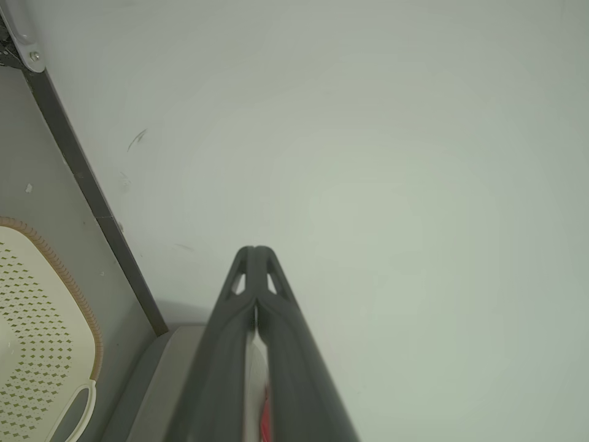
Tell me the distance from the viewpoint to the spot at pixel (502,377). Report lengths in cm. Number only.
88
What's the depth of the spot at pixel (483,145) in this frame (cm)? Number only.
55
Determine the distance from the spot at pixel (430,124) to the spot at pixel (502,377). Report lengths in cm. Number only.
77
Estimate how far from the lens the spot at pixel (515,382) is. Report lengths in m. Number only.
0.89
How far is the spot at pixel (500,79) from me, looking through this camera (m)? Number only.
0.49
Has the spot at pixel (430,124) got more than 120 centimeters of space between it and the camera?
nope
